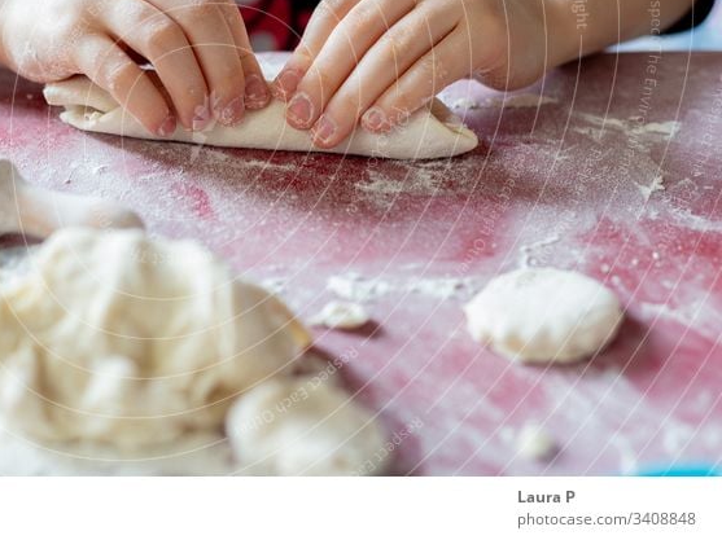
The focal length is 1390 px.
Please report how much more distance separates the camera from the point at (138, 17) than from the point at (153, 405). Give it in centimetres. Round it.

Looks like 13 cm.

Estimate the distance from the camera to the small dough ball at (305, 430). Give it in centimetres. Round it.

46 cm.

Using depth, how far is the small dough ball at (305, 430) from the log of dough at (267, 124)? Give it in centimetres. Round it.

~17 cm

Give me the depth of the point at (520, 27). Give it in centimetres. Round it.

Estimated at 63 cm.

